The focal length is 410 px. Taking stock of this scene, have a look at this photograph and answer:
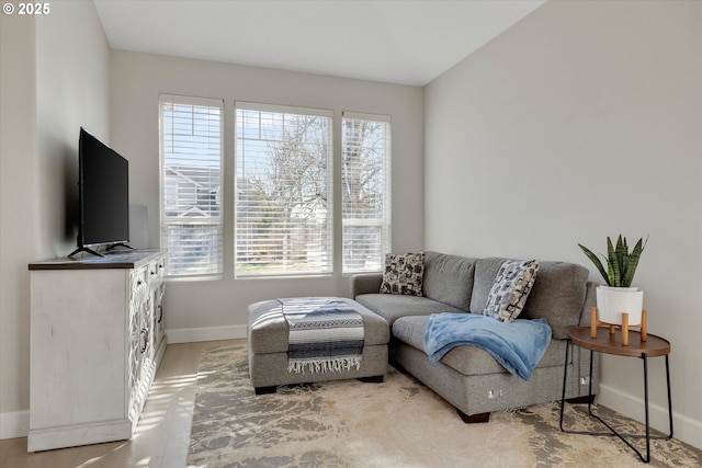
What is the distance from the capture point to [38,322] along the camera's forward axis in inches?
80.4

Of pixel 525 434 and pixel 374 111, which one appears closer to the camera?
pixel 525 434

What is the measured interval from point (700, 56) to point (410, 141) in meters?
2.91

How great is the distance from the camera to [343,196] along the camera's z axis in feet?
15.0

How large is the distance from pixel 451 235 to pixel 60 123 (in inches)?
134

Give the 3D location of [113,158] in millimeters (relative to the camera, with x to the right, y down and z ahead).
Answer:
(-1695, -540, 2930)

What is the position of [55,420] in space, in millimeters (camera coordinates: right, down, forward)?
(-1481, 934, 2057)

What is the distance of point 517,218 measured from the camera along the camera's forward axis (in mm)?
3352

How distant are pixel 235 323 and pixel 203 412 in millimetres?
1737

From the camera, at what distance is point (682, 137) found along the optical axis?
218 cm

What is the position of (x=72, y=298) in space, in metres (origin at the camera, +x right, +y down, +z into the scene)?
(-1.41, 0.33, 2.09)

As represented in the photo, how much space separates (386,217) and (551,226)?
2028mm

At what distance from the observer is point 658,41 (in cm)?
229

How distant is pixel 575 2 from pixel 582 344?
2.29 meters

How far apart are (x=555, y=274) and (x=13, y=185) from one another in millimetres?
3151

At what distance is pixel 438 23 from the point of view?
364cm

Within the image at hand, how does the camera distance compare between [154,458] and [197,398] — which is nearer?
[154,458]

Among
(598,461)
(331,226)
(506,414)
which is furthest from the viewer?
(331,226)

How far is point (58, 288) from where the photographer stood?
6.79ft

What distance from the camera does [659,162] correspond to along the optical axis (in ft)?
7.50

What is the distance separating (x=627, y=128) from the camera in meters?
2.46

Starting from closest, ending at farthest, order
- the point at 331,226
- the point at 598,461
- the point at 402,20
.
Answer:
1. the point at 598,461
2. the point at 402,20
3. the point at 331,226

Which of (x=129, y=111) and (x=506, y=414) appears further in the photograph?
(x=129, y=111)
